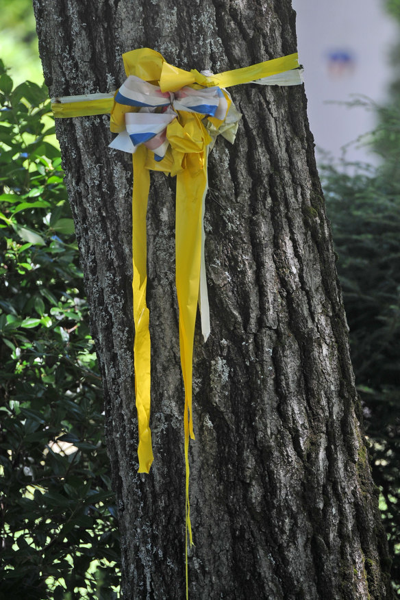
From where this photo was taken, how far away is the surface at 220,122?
4.7 ft.
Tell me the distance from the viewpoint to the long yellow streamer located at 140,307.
4.8 ft.
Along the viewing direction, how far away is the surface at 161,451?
5.0 ft.
